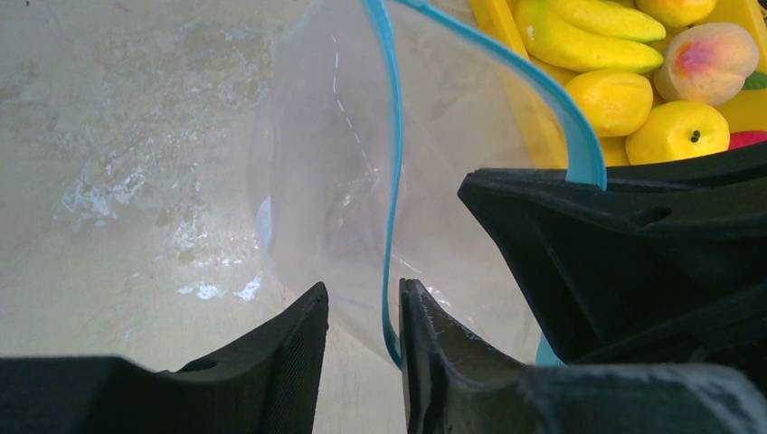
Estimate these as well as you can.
(1) tcp to the lemon at [610, 94] along the approach axis, how far
a) 22.9 centimetres
b) 12.5 centimetres
c) 41.9 centimetres
Solution: a)
(2) Right or left: which way to slide the gripper toward the lemon at [610, 94]?
a) right
b) left
Solution: a)
(3) Do you know how far the fingertips are from the yellow tray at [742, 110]?
a) 26.0 centimetres
b) 129.7 centimetres
c) 44.4 centimetres
d) 75.9 centimetres
Solution: c)
